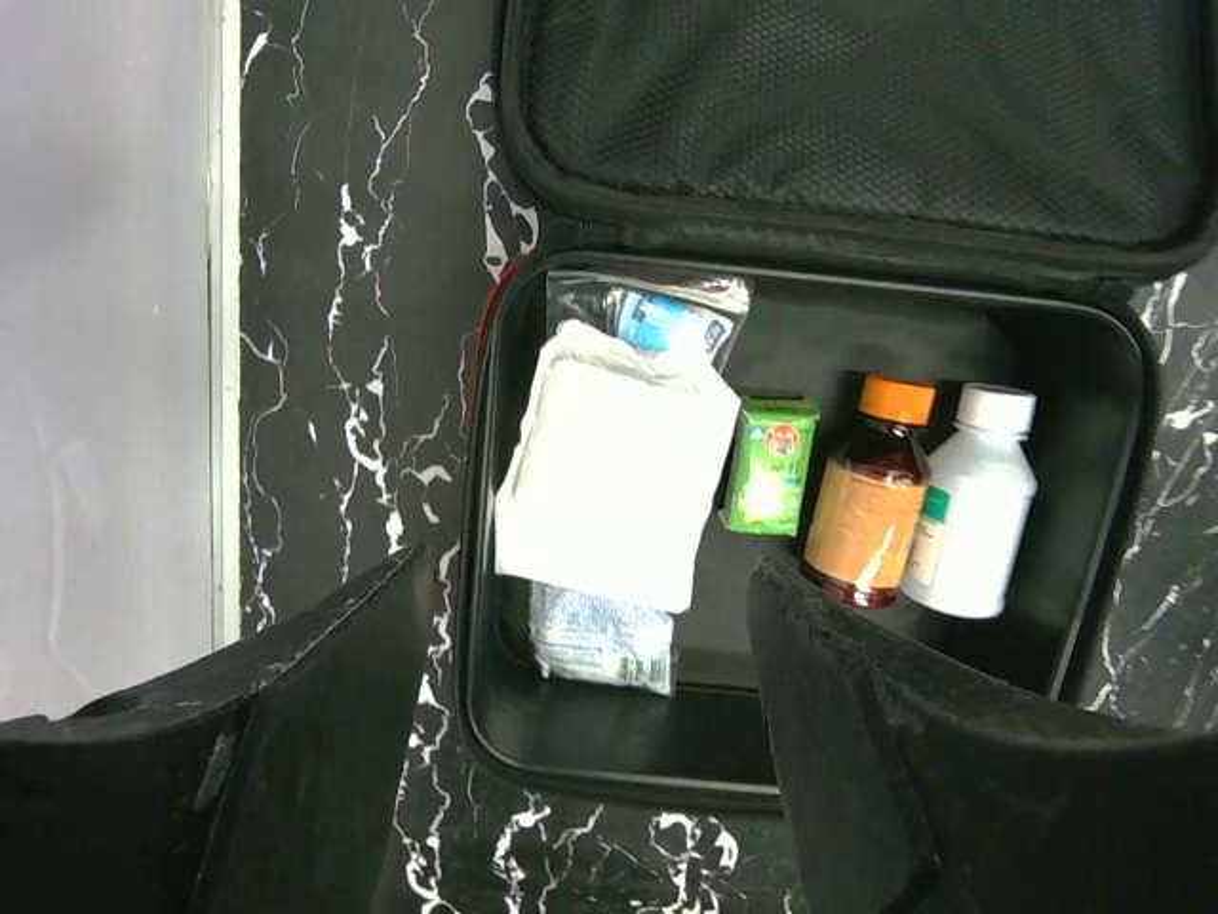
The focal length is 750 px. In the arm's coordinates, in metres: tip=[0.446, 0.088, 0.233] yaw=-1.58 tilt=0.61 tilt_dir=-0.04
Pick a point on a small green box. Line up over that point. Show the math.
Small green box: at (775, 429)
Where the gripper would land: (585, 403)
Offset right in the image ≈ 0.084 m
Offset up in the image ≈ -0.015 m
Image right, in the arm's axes = (cos(yaw), sin(yaw)) = (cos(-1.58), sin(-1.58)) = (-0.009, -1.000)
Image up, in the arm's axes = (-sin(yaw), cos(yaw)) = (1.000, -0.009)
Move = offset right * image right + offset up * image up = 0.084 * (-0.009, -1.000) + (-0.015) * (1.000, -0.009) = (-0.016, -0.084) m
New position = tip + move = (0.446, 0.088) + (-0.016, -0.084) = (0.430, 0.004) m
Distance to move = sqrt((-0.016)^2 + (-0.084)^2) = 0.086 m
Lined up before the move (within 0.02 m)? 0.086 >= 0.02, so no
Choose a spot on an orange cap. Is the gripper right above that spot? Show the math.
Orange cap: at (889, 398)
Where the gripper would land: (585, 403)
Offset right in the image ≈ 0.129 m
Offset up in the image ≈ 0.000 m
Image right, in the arm's axes = (cos(yaw), sin(yaw)) = (cos(-1.58), sin(-1.58)) = (-0.009, -1.000)
Image up, in the arm's axes = (-sin(yaw), cos(yaw)) = (1.000, -0.009)
Move = offset right * image right + offset up * image up = 0.129 * (-0.009, -1.000) + 0.000 * (1.000, -0.009) = (-0.001, -0.129) m
New position = tip + move = (0.446, 0.088) + (-0.001, -0.129) = (0.445, -0.041) m
Distance to move = sqrt((-0.001)^2 + (-0.129)^2) = 0.129 m
Lined up (within 0.02 m)? 0.129 >= 0.02, so no
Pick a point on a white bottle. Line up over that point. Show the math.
White bottle: at (982, 484)
Where the gripper would land: (585, 403)
Offset right in the image ≈ 0.170 m
Offset up in the image ≈ -0.035 m
Image right, in the arm's axes = (cos(yaw), sin(yaw)) = (cos(-1.58), sin(-1.58)) = (-0.009, -1.000)
Image up, in the arm's axes = (-sin(yaw), cos(yaw)) = (1.000, -0.009)
Move = offset right * image right + offset up * image up = 0.170 * (-0.009, -1.000) + (-0.035) * (1.000, -0.009) = (-0.037, -0.170) m
New position = tip + move = (0.446, 0.088) + (-0.037, -0.170) = (0.409, -0.082) m
Distance to move = sqrt((-0.037)^2 + (-0.170)^2) = 0.174 m
Lined up before the move (within 0.02 m)? 0.174 >= 0.02, so no
